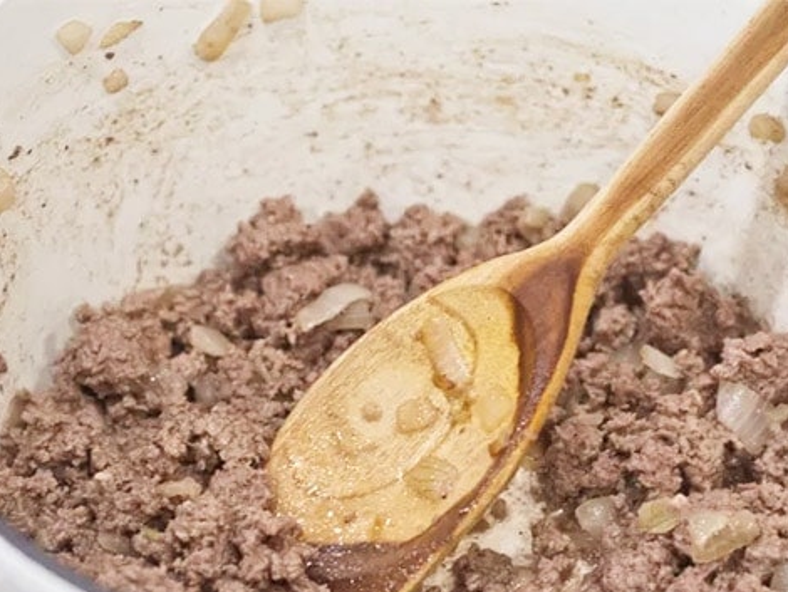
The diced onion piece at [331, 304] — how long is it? 19 mm
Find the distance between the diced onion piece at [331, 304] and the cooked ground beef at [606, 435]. 73 mm
